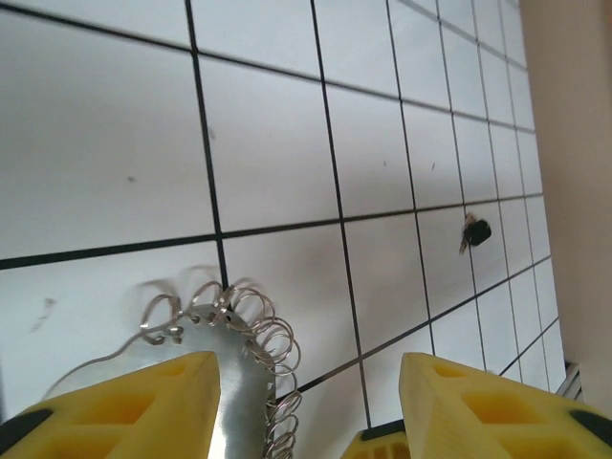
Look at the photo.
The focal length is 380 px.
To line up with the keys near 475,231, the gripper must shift right.
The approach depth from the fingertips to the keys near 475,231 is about 29.2 centimeters.
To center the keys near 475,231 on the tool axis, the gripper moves 18.0 centimeters to the right and 10.6 centimeters down.
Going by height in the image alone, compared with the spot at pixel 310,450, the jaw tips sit higher.
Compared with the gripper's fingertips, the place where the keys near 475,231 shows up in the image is higher.
